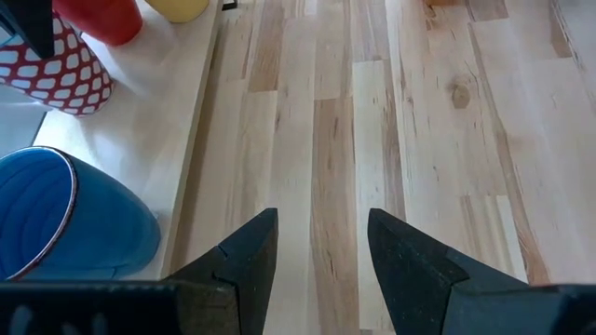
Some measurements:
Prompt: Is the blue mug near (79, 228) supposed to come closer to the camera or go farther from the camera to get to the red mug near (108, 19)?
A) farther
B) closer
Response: A) farther

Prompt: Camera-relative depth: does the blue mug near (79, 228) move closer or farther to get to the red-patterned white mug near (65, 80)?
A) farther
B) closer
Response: A) farther

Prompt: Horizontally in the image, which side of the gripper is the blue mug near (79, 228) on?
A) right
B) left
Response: B) left

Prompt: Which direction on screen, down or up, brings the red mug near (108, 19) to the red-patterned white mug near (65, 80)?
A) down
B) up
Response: A) down

